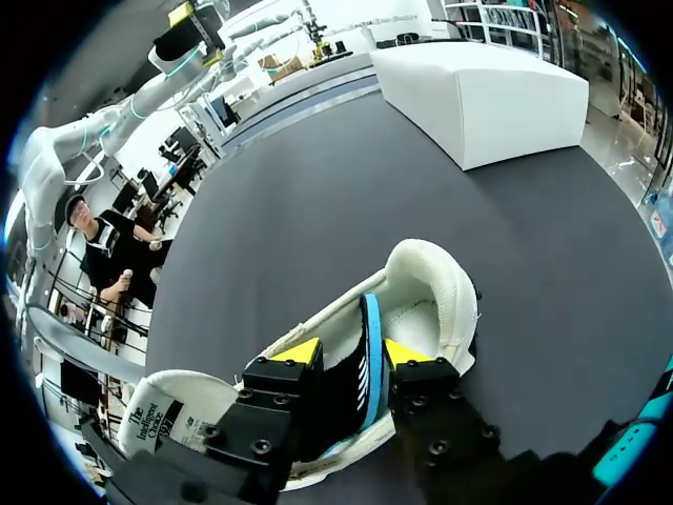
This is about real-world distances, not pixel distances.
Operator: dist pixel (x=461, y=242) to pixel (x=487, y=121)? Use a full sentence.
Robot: Pixel (x=461, y=242) and pixel (x=487, y=121) sit about 15.4 cm from each other.
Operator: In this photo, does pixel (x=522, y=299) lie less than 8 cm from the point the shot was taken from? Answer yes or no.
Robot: no
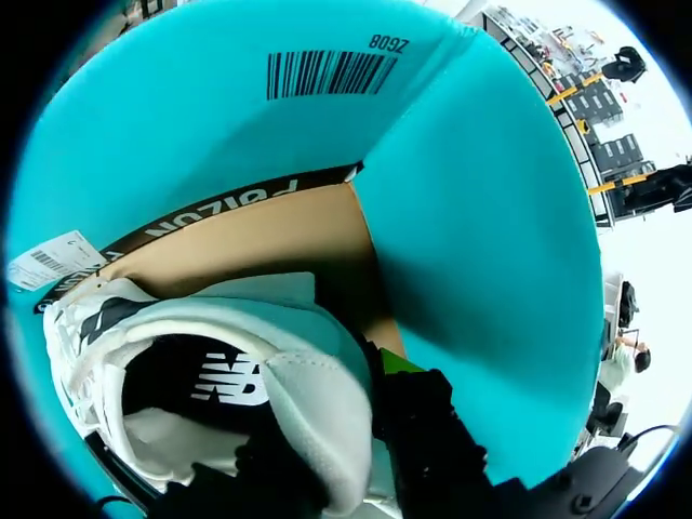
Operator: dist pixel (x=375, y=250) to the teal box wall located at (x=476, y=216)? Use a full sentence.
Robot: Pixel (x=375, y=250) and the teal box wall located at (x=476, y=216) sit about 10.3 cm from each other.
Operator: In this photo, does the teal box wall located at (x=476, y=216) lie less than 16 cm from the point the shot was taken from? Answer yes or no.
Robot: yes
